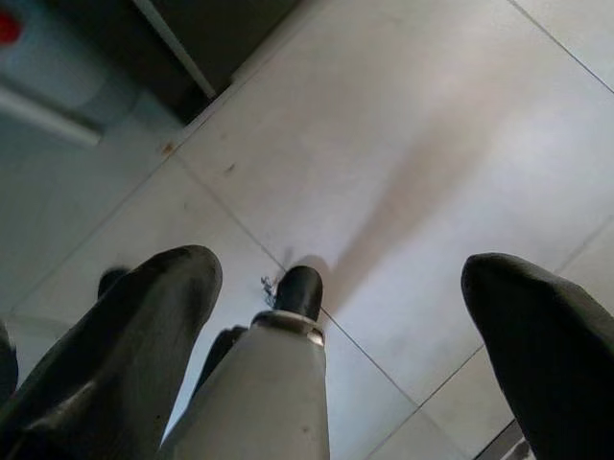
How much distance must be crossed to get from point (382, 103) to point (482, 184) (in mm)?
209

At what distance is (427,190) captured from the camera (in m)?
0.63

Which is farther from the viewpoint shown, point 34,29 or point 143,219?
point 143,219

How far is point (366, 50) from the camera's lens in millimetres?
637

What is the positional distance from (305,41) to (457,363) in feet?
1.92

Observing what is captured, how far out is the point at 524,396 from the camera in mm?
78

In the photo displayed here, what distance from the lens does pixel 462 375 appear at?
626mm

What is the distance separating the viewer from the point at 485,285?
0.09 meters

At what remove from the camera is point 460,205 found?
0.62 m

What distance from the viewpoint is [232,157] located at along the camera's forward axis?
640mm

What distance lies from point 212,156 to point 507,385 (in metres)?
0.61

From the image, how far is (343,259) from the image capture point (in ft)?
2.06

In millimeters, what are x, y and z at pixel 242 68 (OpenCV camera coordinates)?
(-108, -262, 642)

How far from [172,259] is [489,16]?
734 mm

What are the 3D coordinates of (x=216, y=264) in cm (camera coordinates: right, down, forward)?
(-2.5, 1.1, 10.7)

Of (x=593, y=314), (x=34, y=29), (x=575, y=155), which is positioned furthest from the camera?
(x=575, y=155)

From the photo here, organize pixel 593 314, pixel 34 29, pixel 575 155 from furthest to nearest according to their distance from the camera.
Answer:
pixel 575 155
pixel 34 29
pixel 593 314

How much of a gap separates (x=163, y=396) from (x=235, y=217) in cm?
57.3

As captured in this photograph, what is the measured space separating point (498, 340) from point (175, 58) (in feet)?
1.80

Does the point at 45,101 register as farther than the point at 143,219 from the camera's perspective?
No

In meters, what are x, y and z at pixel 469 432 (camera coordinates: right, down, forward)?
(0.264, 0.337, 0.626)

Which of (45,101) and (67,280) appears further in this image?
(67,280)

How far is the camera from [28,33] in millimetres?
439
